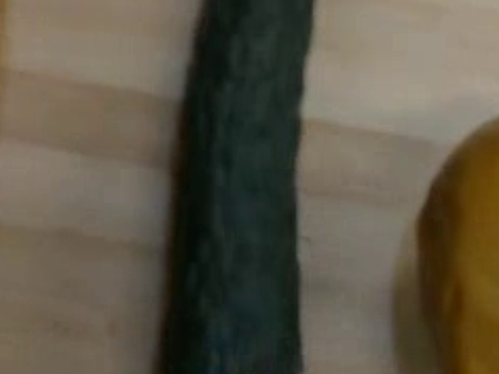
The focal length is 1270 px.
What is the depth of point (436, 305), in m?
0.31
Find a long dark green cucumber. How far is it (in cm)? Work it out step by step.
Position in the image: (235, 212)
Edge pixels: (183, 110), (299, 119)
Apparent size = sqrt((299 - 183)^2 + (119 - 110)^2) = 116 px
Actual size: about 3.2 cm
Depth = focal length * actual size / apparent size = 1270 * 3.2 / 116 = 35.0 cm
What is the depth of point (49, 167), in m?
0.37
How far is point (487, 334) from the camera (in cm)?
29.5
